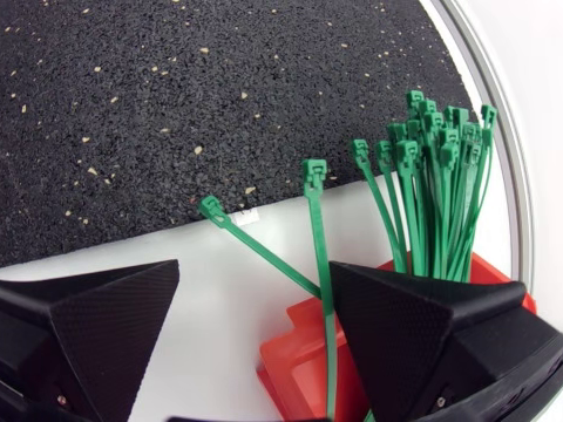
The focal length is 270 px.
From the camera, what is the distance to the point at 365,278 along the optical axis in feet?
0.260

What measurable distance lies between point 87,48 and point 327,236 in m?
0.214

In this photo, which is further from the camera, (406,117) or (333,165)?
(406,117)

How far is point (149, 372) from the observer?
136 mm

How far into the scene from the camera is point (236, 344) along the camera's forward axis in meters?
0.158

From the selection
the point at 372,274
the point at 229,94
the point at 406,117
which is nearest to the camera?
the point at 372,274

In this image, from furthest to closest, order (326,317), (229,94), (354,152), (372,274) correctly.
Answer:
(229,94), (354,152), (326,317), (372,274)

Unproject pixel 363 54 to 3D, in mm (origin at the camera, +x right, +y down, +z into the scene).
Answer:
(74, -134, 195)

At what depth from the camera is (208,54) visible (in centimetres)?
14.9

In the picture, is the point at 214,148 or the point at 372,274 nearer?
the point at 372,274

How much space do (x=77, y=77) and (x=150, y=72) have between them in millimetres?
52

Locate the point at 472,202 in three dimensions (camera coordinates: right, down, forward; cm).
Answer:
(9.5, -0.3, 10.8)

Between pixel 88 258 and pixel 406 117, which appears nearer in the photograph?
pixel 88 258

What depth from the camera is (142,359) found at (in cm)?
7.0

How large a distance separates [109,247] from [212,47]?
0.145m

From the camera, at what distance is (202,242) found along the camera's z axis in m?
0.153

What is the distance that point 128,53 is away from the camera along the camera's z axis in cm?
13.0

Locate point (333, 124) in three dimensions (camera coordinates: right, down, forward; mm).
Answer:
(37, -60, 178)

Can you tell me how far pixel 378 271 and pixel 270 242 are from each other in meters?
0.095

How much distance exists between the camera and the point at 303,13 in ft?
0.584

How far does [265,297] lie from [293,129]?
110 mm

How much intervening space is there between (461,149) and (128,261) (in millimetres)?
189

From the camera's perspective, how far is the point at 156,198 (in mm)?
136
